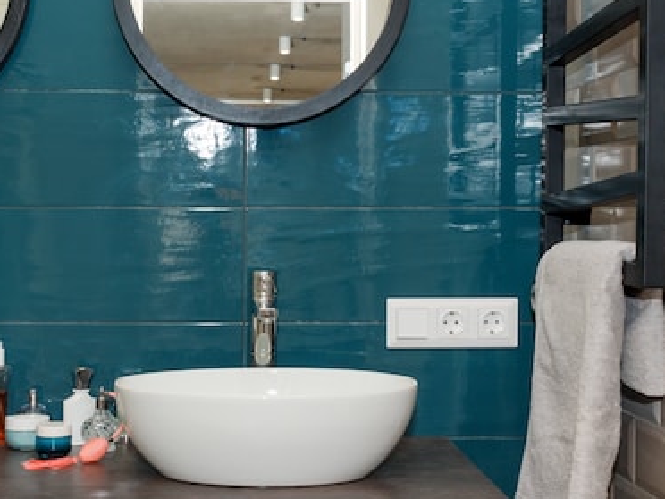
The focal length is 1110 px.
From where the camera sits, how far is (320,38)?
80.7 inches

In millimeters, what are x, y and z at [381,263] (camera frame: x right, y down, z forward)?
(90, 27, 2078)

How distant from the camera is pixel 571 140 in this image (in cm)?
206

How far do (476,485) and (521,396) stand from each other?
1.51 feet

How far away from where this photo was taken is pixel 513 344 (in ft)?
6.87

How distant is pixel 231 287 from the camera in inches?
80.7

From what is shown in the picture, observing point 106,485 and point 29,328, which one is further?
point 29,328

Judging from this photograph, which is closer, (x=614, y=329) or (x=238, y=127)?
(x=614, y=329)

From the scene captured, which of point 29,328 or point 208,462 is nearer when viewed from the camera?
point 208,462

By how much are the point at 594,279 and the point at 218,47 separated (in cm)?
82

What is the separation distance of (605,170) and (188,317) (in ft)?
2.57

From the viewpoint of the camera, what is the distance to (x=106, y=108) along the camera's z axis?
2030 millimetres

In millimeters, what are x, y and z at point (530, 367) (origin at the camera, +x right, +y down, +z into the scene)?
(369, 222, 2107)

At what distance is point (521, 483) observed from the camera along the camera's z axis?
195cm

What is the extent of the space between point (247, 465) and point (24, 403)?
0.62m

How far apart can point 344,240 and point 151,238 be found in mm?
359

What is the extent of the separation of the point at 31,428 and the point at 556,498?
87 centimetres

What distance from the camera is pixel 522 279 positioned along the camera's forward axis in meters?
2.10

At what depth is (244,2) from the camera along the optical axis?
2.04m

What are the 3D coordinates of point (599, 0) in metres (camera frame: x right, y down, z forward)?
(0.46, -0.43, 1.94)

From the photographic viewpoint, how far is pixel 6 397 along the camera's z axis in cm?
192
